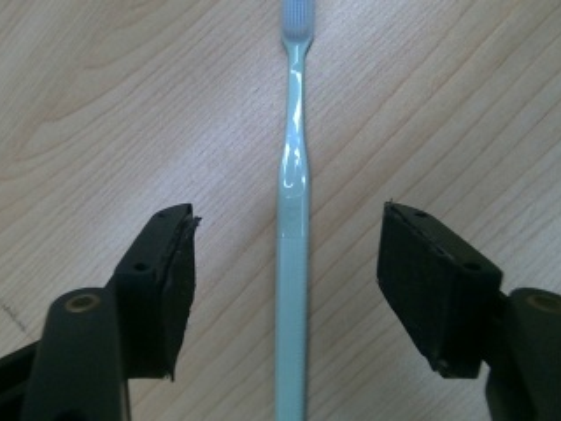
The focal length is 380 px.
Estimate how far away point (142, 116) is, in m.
0.161
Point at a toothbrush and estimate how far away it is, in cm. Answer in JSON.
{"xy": [293, 200], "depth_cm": 15.1}
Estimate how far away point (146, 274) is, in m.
0.069
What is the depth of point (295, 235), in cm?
15.2
